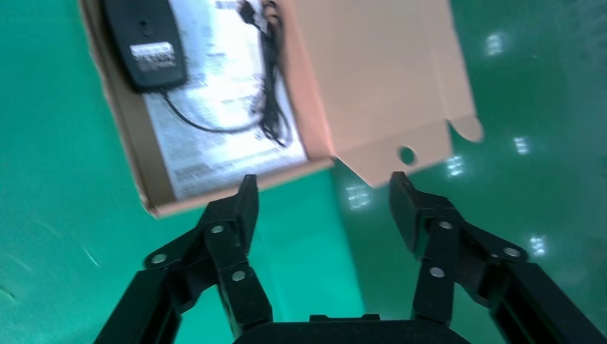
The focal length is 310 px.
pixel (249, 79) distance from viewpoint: 34.2 centimeters.
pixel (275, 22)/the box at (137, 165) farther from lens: Pixel (275, 22).
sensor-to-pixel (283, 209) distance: 35.2 centimeters.
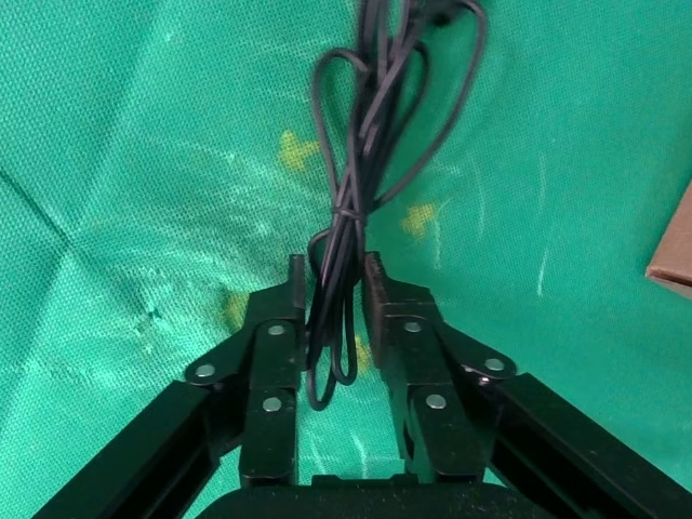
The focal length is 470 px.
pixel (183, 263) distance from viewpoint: 15.4 centimeters.
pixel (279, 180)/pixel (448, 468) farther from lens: Pixel (279, 180).
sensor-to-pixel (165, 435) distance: 7.9 centimeters.
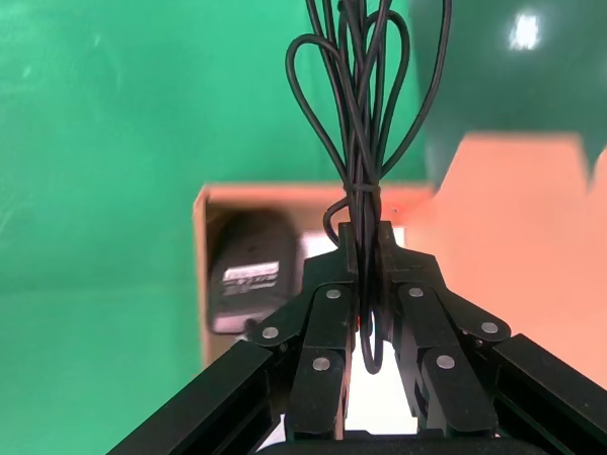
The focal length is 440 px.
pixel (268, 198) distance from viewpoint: 33.2 centimeters.
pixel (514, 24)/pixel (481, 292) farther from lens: Pixel (514, 24).
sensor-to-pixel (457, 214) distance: 33.7 centimeters.
